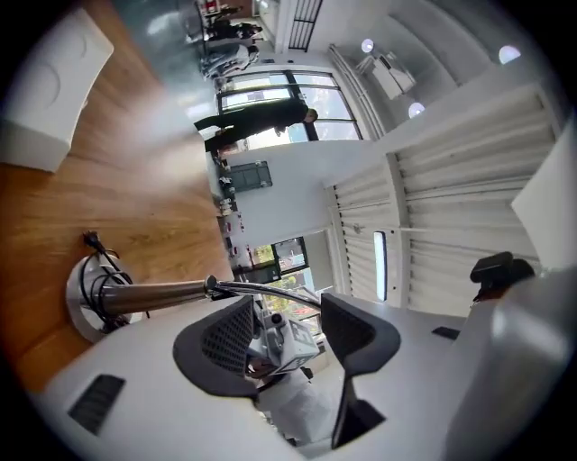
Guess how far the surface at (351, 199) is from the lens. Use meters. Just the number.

2.929

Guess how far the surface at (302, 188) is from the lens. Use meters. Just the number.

3.465

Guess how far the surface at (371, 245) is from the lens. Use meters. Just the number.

2.588

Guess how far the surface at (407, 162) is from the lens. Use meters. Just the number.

1.366

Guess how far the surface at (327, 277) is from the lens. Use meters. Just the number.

4.106

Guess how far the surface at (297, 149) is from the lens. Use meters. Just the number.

3.363

